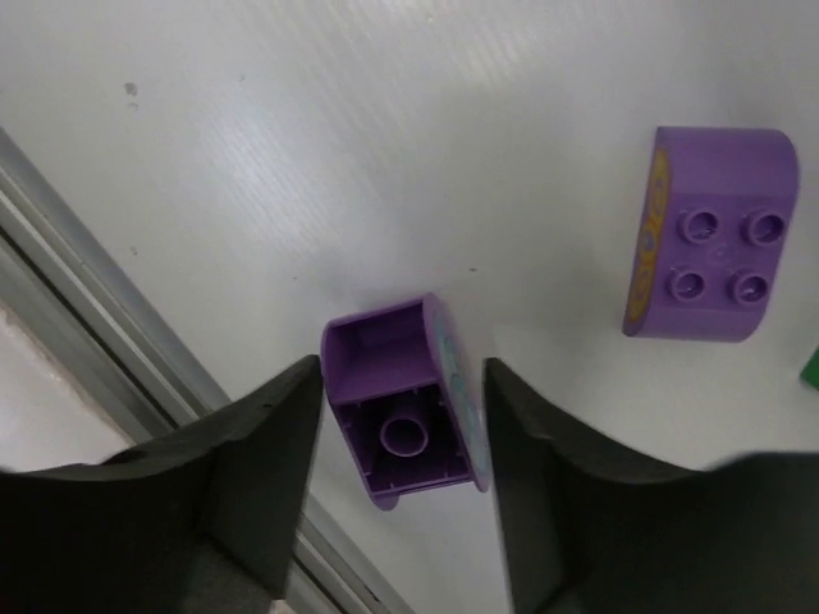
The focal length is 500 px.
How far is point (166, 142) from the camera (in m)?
0.16
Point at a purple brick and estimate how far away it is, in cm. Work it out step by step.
Location: (723, 184)
Edge pixels: (695, 338), (732, 129)
Span in the image = sqrt((732 - 695)^2 + (338 - 129)^2) = 212 px
True span: about 5.8 cm
Distance from the camera = focal length * true span / span in the image = 500 * 5.8 / 212 = 13.7 cm
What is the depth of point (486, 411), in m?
0.14
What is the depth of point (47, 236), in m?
0.17
